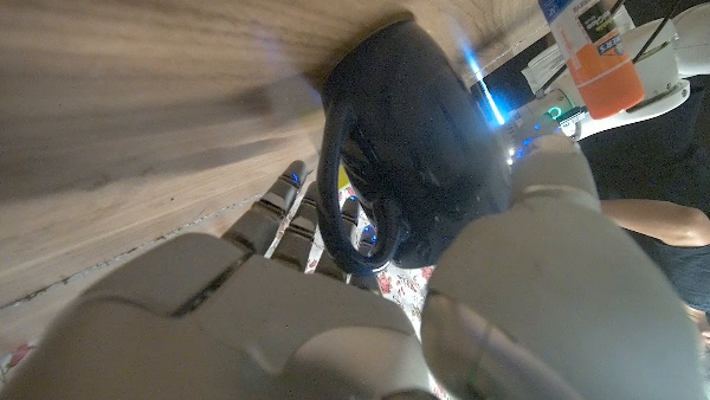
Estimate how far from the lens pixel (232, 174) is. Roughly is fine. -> 7 inches
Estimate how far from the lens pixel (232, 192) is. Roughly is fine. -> 9 inches
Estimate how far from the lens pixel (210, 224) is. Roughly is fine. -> 12 inches
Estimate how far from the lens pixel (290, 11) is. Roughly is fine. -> 3 inches
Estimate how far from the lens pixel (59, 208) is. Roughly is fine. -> 4 inches
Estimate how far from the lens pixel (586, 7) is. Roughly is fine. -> 7 inches
